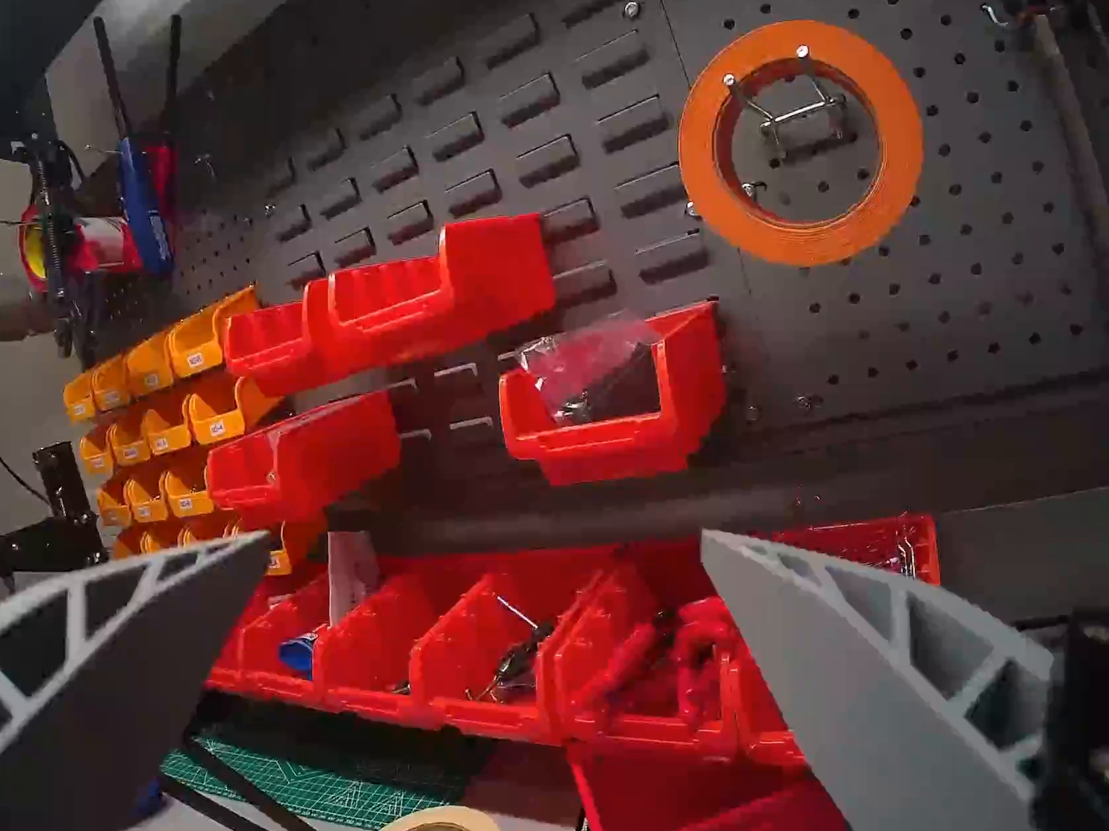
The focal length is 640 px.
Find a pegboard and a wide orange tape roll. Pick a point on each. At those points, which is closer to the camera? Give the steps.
Pegboard: pixel (441, 80), depth ≈ 53.3 cm
Wide orange tape roll: pixel (793, 48), depth ≈ 28.1 cm
Depths: 28.1 < 53.3
Closer to the camera: wide orange tape roll
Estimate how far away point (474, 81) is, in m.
0.520
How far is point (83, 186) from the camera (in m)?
0.869
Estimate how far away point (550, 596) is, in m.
0.520
